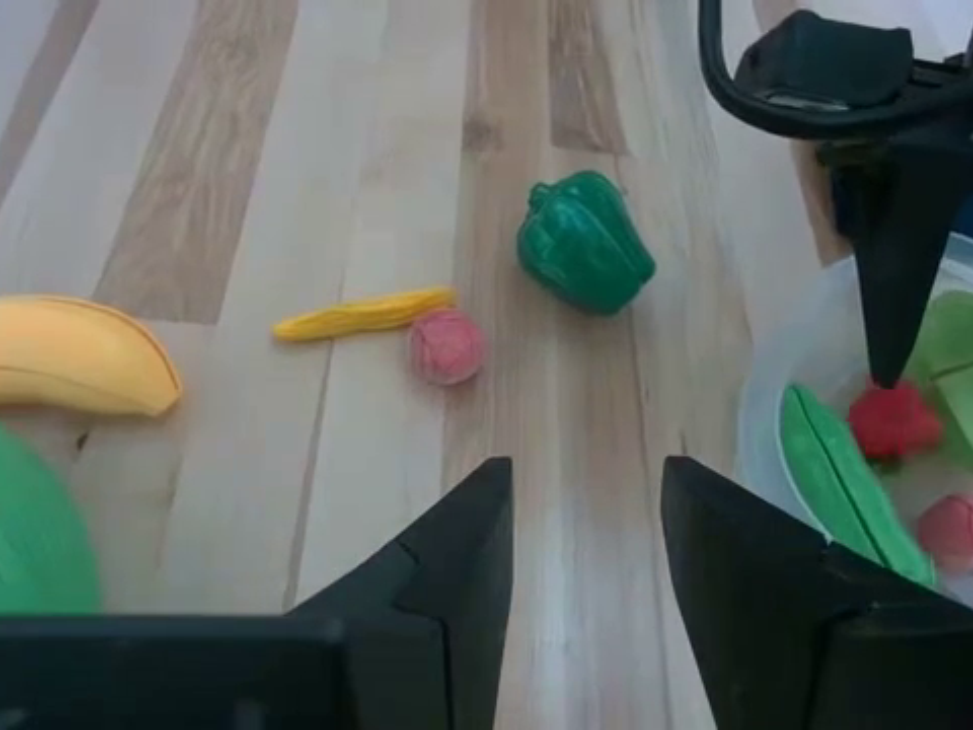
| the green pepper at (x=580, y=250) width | 4cm. |
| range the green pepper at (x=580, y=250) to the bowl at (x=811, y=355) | 9cm. |
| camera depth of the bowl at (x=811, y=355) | 25cm. |
